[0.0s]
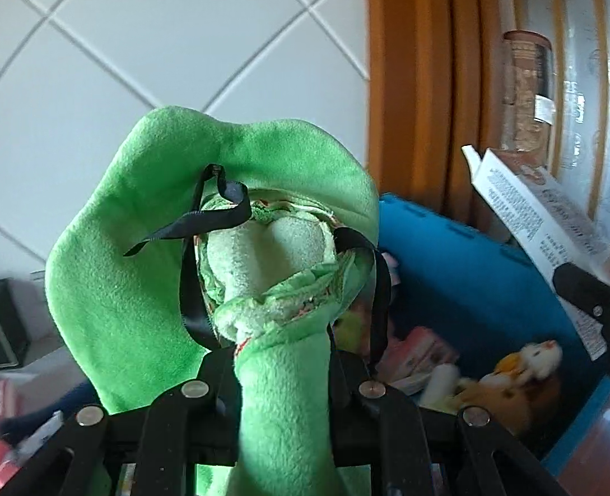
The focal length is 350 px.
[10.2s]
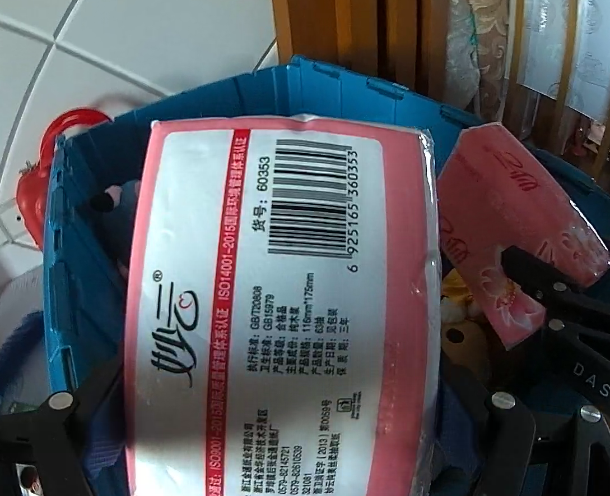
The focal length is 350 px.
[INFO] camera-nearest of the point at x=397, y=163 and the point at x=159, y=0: the point at x=397, y=163
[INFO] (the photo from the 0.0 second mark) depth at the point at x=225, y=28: 52.4 centimetres
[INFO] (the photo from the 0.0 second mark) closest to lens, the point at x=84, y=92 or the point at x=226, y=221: the point at x=226, y=221
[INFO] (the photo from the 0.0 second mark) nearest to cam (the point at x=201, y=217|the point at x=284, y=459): the point at x=284, y=459
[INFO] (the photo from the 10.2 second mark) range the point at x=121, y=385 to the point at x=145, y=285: 2.9 centimetres
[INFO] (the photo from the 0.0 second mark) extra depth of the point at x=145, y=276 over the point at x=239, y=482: 4.5 centimetres
